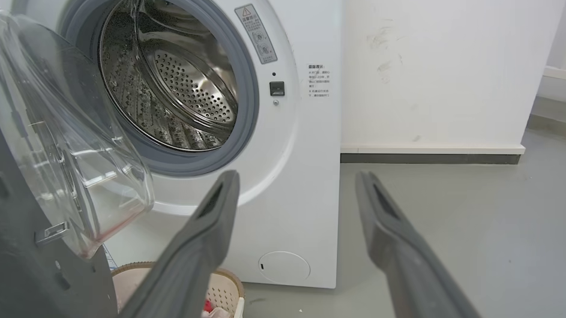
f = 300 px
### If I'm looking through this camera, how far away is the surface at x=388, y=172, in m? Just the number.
1.093

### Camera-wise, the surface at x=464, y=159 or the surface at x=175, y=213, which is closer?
surface at x=175, y=213

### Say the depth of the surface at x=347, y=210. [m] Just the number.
0.908

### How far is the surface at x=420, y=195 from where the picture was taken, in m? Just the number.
0.964

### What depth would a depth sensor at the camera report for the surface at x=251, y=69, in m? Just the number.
0.446

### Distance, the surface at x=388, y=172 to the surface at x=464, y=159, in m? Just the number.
0.294

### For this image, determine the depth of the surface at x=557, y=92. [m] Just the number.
1.342

